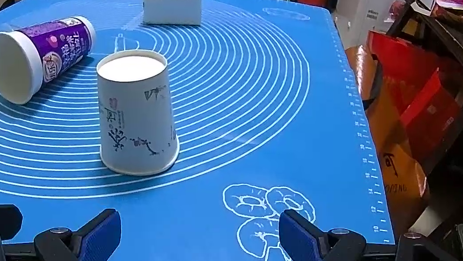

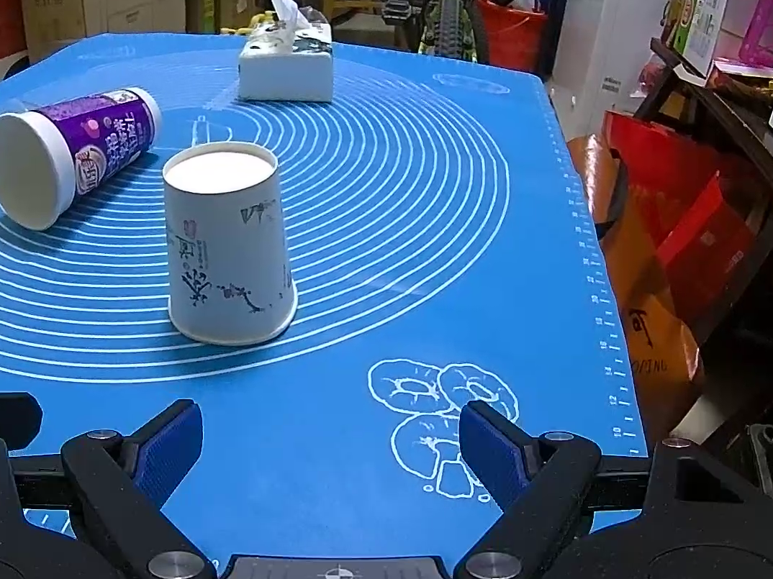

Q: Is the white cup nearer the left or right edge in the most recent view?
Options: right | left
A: left
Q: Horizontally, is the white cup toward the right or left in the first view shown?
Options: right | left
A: left
